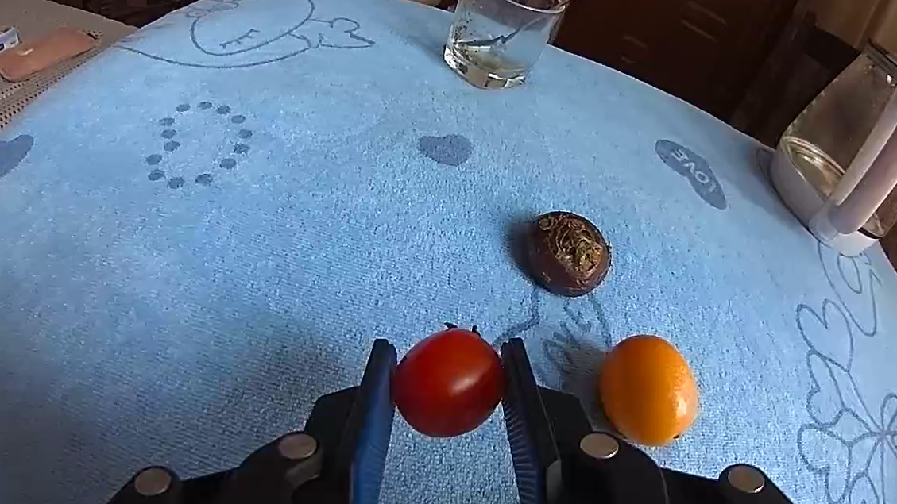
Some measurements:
Query: Farther one, the red tomato seen at (446,386) or the dark brown fruit seen at (570,254)?
Result: That's the dark brown fruit.
Query: Do you know how wide the red tomato seen at (446,386) is? Roughly is fine.
Result: I'd put it at 3 cm.
Query: what's the real distance the red tomato seen at (446,386) to the dark brown fruit seen at (570,254)
Roughly is fine.
Result: That's roughly 12 cm.
